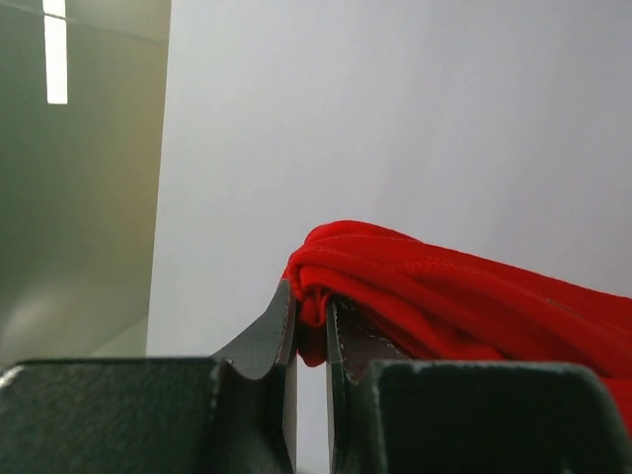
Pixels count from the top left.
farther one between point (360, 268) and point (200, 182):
Point (200, 182)
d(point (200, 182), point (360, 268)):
23 in
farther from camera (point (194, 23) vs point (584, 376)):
Point (194, 23)
